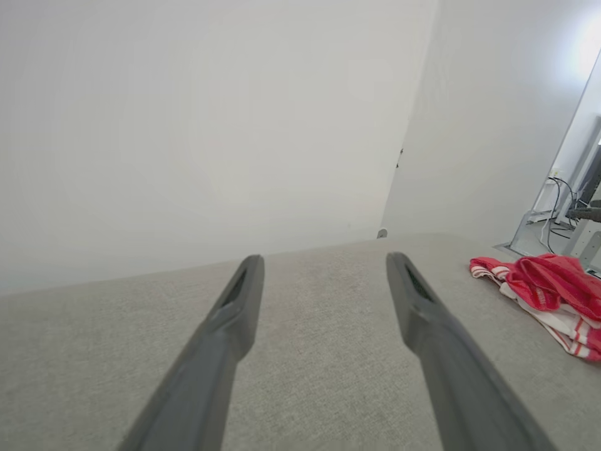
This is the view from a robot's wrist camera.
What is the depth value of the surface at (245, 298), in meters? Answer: Looks like 0.09m.
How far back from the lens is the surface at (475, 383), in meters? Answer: Close to 0.06m.
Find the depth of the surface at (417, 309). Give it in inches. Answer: Roughly 3in.
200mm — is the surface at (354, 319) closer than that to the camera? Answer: No.
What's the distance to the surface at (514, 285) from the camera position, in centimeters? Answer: It's 37cm away.
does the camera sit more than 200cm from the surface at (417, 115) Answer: No.
